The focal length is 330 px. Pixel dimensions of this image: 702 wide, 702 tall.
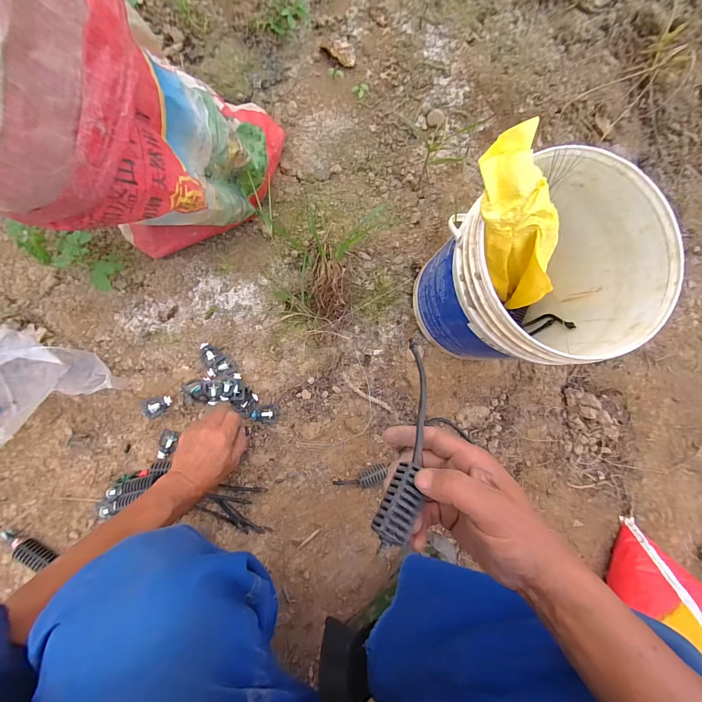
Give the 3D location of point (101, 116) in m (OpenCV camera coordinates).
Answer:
(-0.227, -0.213, 0.297)

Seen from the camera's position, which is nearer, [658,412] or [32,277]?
[32,277]

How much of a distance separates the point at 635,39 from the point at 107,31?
0.98 m

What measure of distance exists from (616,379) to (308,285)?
66.4cm

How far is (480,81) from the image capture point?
663 millimetres

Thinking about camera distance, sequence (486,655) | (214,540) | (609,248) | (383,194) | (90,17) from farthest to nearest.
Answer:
(383,194) → (214,540) → (609,248) → (486,655) → (90,17)

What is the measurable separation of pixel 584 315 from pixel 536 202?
24.1 centimetres

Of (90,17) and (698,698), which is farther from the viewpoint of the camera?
(90,17)

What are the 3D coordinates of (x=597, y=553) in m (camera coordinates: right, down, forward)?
(0.481, 0.396, 0.637)

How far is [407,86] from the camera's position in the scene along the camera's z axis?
2.165ft

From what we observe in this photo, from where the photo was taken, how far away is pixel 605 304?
469mm

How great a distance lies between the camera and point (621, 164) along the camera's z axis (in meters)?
0.38

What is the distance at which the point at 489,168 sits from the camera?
306 millimetres

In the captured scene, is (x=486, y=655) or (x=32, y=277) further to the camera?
(x=32, y=277)

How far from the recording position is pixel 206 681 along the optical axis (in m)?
0.23

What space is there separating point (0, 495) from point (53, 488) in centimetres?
7.7

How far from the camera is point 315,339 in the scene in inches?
24.76

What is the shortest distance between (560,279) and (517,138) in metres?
0.33

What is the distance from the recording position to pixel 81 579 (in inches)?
9.12

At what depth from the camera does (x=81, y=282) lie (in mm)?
580

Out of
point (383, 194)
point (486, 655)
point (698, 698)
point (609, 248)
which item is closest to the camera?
point (698, 698)

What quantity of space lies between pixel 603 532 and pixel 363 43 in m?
1.09

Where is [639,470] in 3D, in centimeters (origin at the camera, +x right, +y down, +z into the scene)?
(59.1, 24.5, 66.8)
